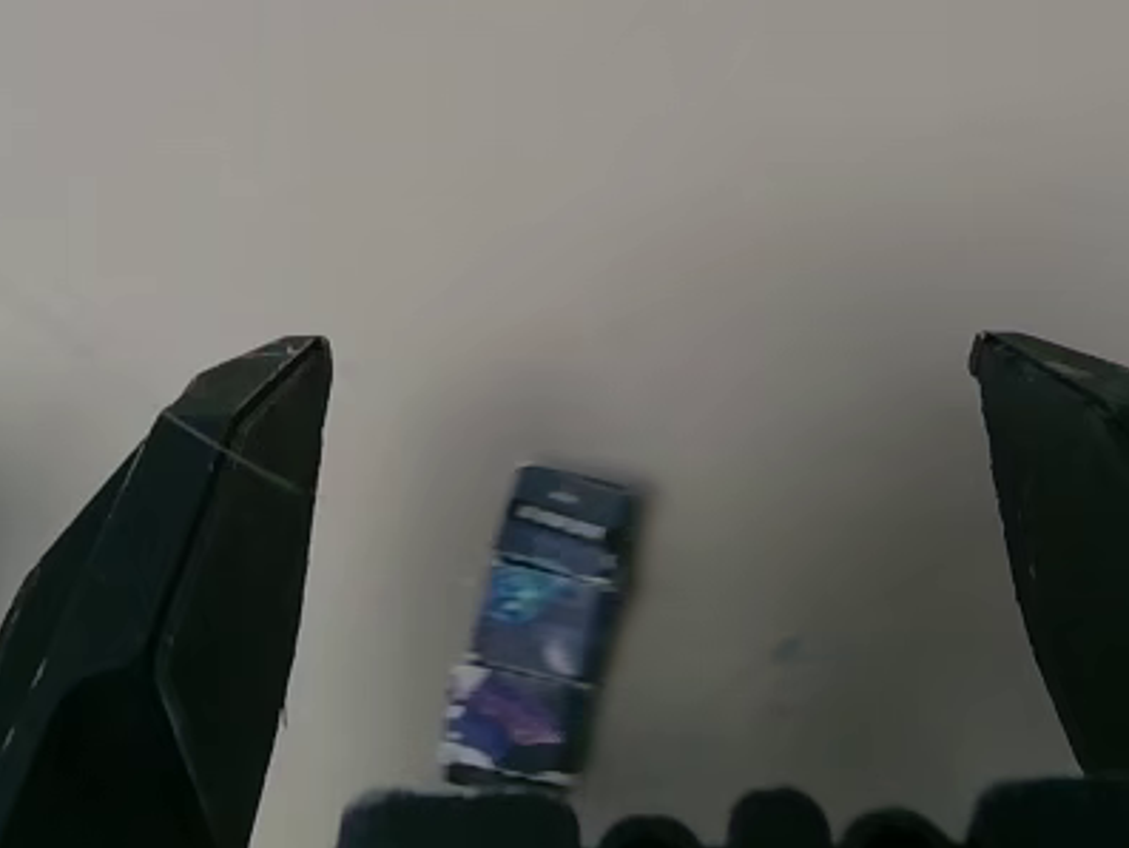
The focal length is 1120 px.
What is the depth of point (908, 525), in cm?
15.5
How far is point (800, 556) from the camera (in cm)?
15.5
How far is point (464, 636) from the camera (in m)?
0.156
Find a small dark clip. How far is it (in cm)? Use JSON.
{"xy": [536, 621], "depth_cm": 14.0}
